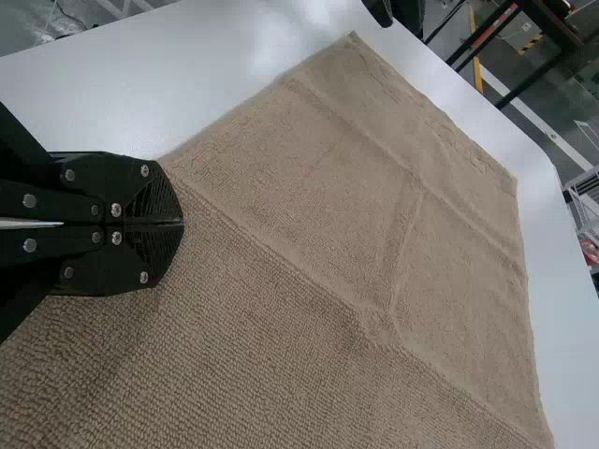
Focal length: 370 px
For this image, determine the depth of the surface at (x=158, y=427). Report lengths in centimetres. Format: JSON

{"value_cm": 15.0}

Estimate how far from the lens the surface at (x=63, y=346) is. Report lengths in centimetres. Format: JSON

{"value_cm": 14.7}

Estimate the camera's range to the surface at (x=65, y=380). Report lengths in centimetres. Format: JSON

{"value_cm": 14.2}

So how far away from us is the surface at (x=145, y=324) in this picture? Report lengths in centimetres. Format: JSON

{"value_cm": 16.7}

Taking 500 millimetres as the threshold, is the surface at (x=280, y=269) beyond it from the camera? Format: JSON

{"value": false}

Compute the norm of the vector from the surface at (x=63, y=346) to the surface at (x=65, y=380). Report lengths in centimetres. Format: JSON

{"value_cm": 1.3}

